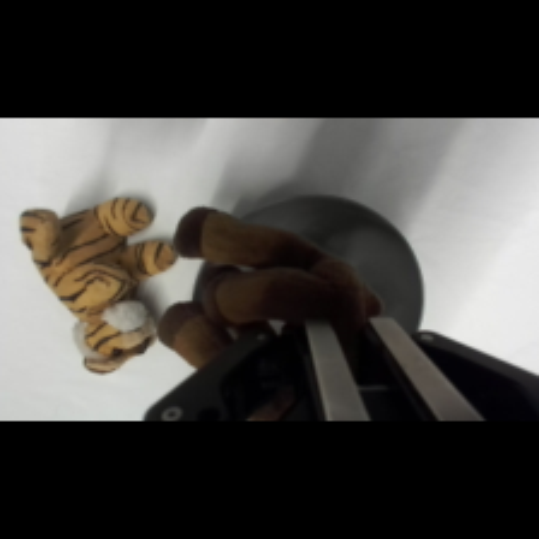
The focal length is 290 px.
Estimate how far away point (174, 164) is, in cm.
24.4
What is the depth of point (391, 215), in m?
0.265
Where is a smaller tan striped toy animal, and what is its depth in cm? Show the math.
Pixel: (85, 258)
Edge pixels: (81, 211), (147, 345)
Apparent size = √((147 - 81)² + (345 - 211)²) = 149 px
Real size ≈ 11.7 cm
Depth = focal length · real size / apparent size = 290 · 11.7 / 149 = 22.8 cm
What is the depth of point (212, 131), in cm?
23.9
